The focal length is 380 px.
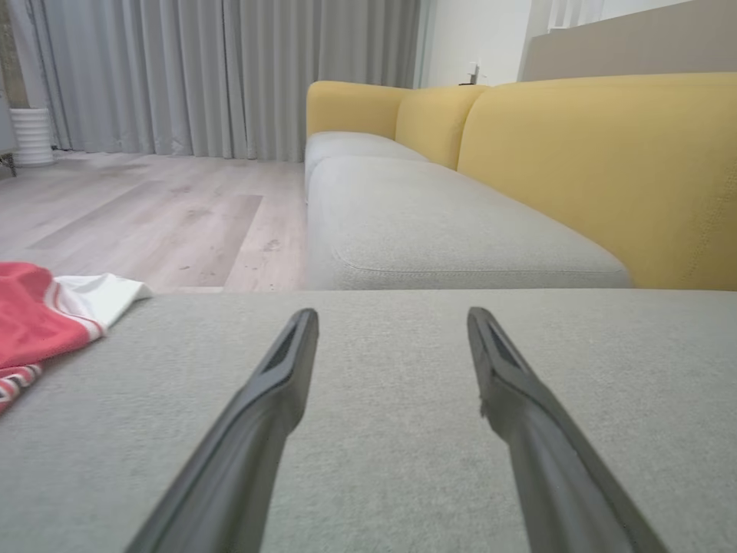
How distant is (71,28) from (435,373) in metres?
4.077

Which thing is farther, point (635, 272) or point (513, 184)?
point (513, 184)

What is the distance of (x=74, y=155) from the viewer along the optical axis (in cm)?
311.2

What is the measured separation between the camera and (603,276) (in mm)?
623

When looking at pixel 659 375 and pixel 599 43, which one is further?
pixel 599 43

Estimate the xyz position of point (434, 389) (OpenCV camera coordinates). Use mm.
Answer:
(44, 76, 245)

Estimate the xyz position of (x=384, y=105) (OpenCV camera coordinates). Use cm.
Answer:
(11.2, -118.5, 263.9)

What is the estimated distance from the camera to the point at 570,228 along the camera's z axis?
816 mm

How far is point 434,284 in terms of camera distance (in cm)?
56.6

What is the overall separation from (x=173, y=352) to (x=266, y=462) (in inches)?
9.62

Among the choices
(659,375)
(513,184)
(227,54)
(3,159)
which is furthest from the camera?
(227,54)

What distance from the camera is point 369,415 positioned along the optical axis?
0.222 meters

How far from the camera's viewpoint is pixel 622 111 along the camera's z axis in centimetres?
75.0

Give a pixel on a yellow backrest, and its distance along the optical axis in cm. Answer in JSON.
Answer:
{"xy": [652, 170], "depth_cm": 66.6}

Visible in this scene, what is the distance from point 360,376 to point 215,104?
366.7 centimetres

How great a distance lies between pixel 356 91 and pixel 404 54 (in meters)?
1.116

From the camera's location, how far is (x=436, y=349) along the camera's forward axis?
0.950 ft

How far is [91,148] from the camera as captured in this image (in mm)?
3295
